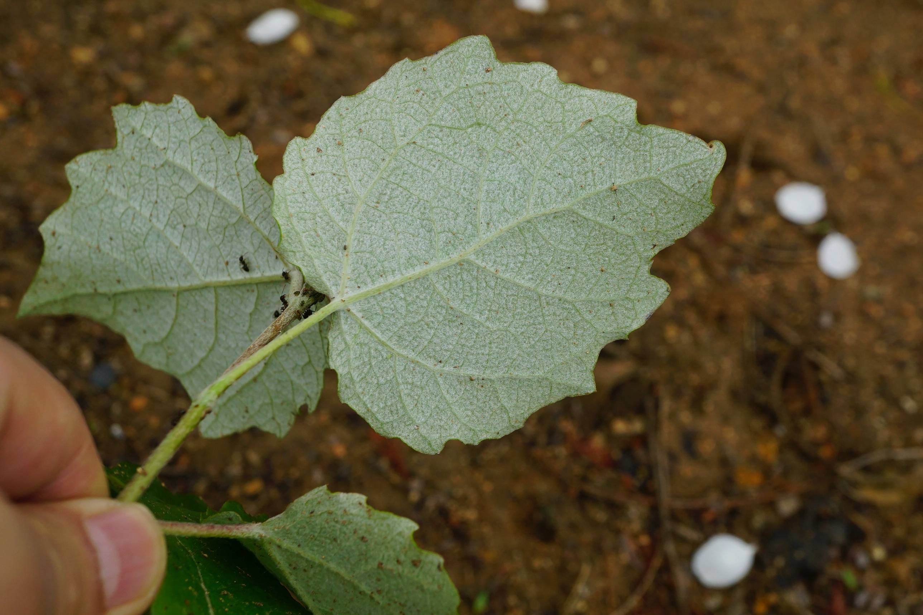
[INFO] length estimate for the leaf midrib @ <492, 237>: 72 millimetres
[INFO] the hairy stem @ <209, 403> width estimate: 3 millimetres
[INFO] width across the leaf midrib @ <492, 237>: 1 millimetre
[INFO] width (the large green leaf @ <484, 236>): 67 millimetres
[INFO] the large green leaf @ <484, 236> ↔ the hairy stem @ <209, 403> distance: 56 millimetres
